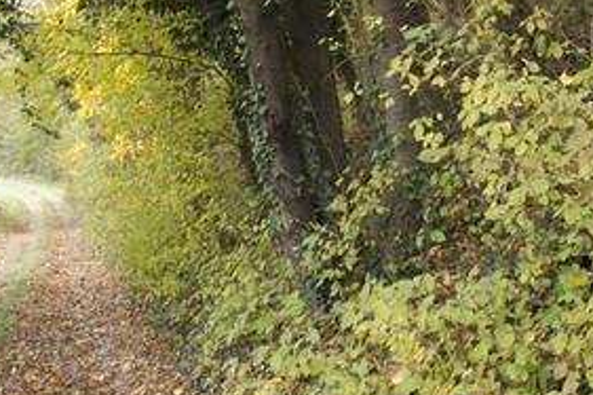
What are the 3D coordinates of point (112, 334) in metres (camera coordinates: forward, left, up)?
(11.14, 2.53, -1.87)

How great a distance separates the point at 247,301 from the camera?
6.90 m

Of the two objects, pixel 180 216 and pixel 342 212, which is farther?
pixel 180 216

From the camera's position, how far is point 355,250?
534 cm

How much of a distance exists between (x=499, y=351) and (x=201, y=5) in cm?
501

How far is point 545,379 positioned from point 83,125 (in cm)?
1475

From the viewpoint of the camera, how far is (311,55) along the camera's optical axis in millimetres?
6280

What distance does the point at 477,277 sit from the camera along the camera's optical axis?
14.2ft

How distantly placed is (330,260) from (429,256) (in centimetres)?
98

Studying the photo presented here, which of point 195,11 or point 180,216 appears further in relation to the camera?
point 180,216

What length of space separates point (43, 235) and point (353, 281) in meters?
23.0

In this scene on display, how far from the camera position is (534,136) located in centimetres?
328

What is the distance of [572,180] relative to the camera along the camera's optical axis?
3.26m

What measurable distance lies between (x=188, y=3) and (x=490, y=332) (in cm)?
530

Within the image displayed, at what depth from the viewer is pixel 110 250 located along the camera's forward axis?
54.6ft

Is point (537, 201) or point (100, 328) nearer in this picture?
point (537, 201)

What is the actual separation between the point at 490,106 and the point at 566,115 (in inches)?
12.9

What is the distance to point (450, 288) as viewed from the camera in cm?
434

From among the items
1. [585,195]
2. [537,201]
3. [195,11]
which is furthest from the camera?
[195,11]

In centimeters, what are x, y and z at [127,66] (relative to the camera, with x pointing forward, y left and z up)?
(853, 186, 146)

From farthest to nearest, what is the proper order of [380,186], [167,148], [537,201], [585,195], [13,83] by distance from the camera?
[13,83] → [167,148] → [380,186] → [537,201] → [585,195]

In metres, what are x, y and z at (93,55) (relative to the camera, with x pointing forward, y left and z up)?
(8.39, 2.19, 1.55)

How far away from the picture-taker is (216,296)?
25.6 ft
